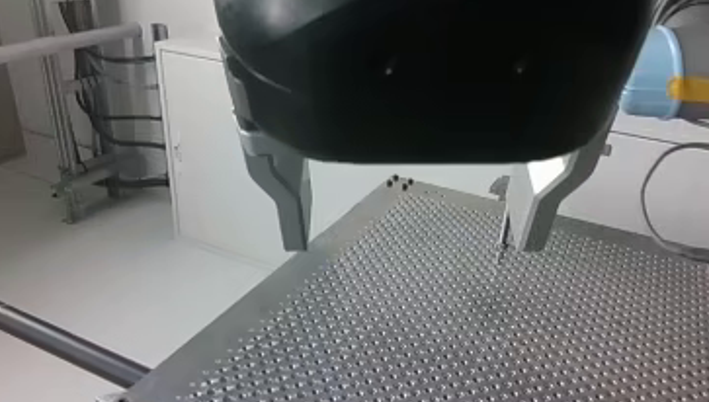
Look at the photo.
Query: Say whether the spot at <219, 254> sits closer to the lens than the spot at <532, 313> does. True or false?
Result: False
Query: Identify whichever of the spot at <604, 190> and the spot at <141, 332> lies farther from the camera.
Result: The spot at <141, 332>
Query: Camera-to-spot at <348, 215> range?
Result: 955 millimetres
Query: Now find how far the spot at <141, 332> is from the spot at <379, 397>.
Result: 1465 millimetres
